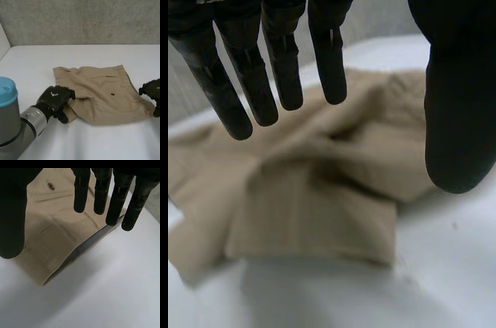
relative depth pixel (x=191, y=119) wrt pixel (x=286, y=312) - 0.493 meters
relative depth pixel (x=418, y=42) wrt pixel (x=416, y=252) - 0.521 meters
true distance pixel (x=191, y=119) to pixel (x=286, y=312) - 0.626 meters
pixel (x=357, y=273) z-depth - 0.184 meters
